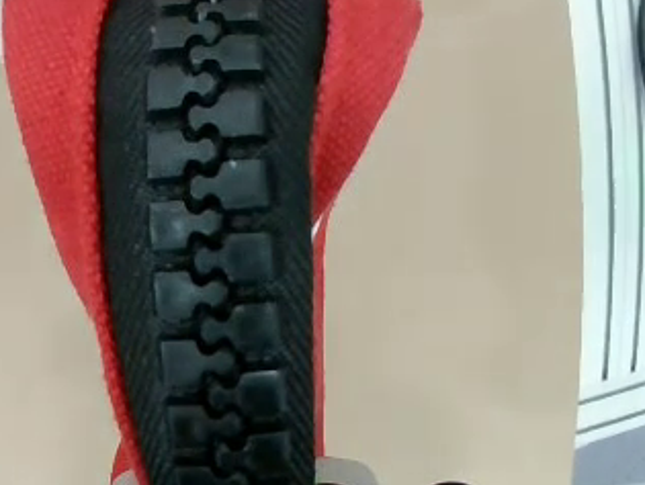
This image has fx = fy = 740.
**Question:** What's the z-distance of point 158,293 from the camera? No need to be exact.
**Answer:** 3 inches from the camera.

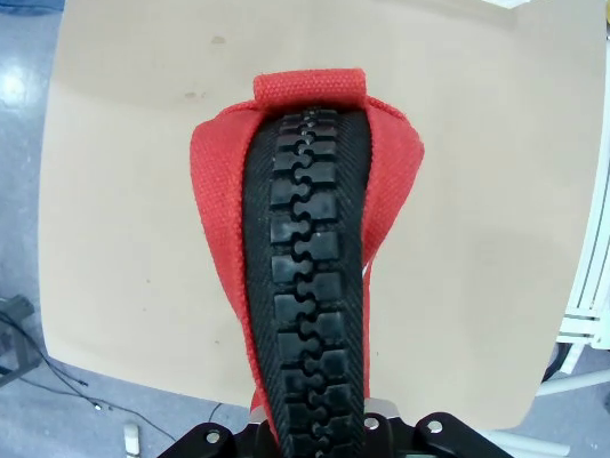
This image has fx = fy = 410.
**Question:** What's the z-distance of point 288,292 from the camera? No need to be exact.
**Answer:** 3 inches from the camera.

